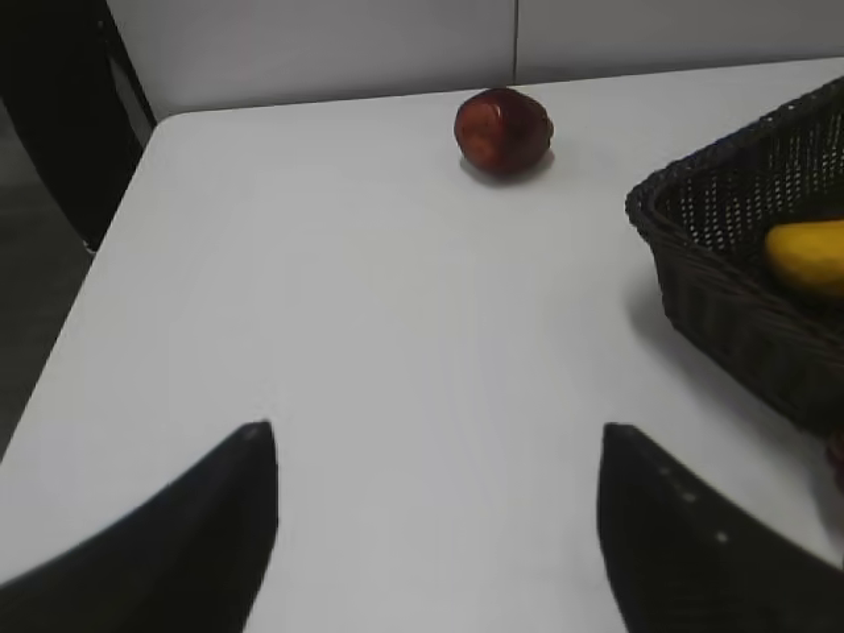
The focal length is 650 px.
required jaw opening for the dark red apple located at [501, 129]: 3 in.
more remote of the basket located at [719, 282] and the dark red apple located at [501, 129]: The dark red apple.
